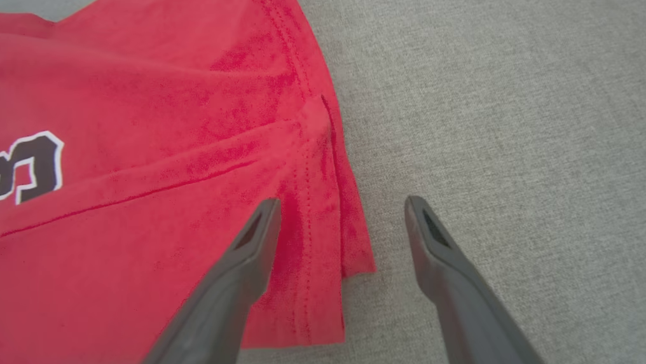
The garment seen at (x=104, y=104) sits 18.9cm from the camera.
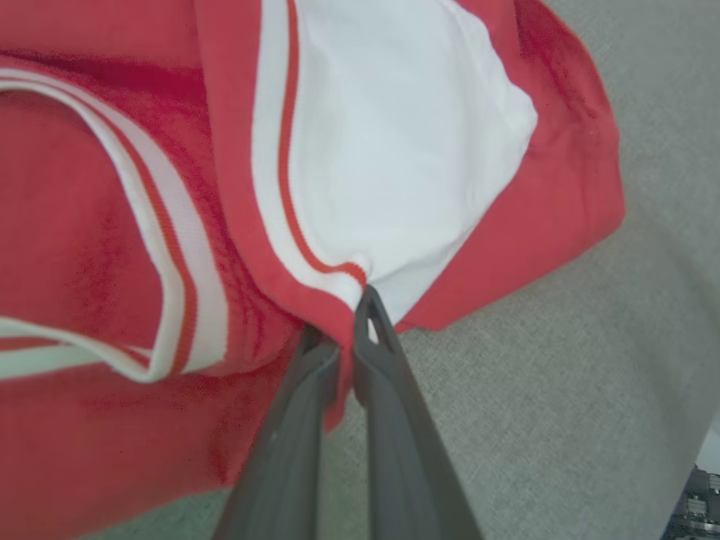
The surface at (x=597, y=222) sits 16.3cm from the camera.
